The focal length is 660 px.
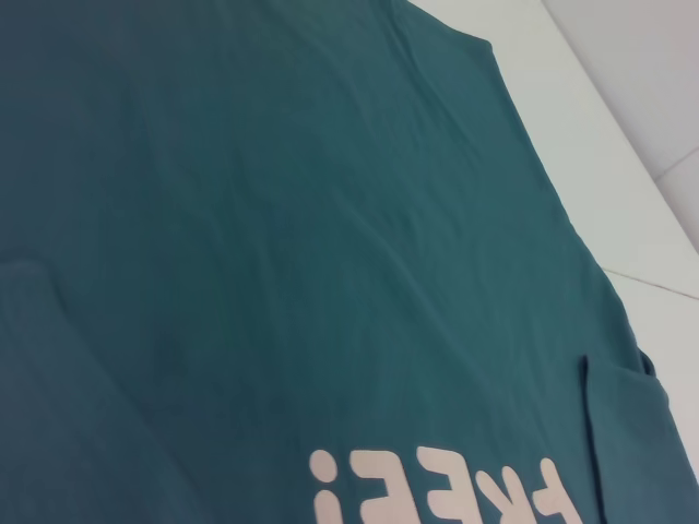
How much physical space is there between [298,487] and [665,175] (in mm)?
794

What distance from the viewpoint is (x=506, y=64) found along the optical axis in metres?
0.77

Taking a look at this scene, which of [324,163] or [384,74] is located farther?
[384,74]

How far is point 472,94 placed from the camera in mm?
626

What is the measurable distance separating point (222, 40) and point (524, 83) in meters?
0.46

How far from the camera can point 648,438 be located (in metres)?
0.44

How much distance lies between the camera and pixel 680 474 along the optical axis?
436 mm

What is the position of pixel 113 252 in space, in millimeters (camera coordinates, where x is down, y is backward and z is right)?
(-6, -267, -91)

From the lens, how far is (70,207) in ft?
0.88

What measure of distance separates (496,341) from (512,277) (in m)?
0.08

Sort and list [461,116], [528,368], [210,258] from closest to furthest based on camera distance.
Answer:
[210,258], [528,368], [461,116]

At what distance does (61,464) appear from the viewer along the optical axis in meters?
0.20

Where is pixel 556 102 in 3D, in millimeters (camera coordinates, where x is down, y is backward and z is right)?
(-198, -805, 257)

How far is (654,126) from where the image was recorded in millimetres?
905

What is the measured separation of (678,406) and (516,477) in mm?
255

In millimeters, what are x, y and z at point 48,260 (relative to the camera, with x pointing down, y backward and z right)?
(-2, -245, -107)

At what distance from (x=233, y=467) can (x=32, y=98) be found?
0.586 feet

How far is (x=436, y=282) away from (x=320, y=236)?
87mm

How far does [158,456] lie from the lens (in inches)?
8.92

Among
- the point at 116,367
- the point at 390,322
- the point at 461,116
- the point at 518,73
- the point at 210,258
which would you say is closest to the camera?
the point at 116,367

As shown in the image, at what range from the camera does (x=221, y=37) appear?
0.41 metres

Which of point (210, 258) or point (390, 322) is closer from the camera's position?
point (210, 258)

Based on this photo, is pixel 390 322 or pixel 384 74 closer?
pixel 390 322
